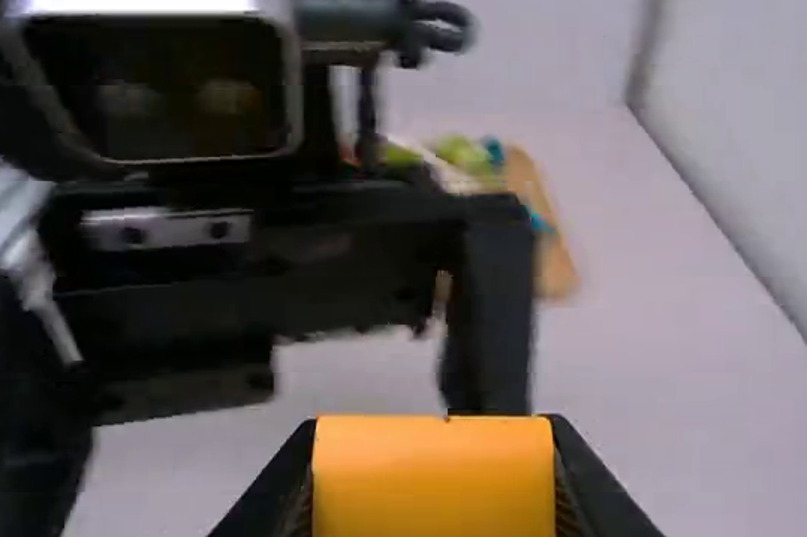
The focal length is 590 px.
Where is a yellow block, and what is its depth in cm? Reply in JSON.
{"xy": [427, 501], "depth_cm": 6.9}
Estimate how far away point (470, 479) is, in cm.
7.0
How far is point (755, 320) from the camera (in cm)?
49.1
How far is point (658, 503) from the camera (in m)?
0.368
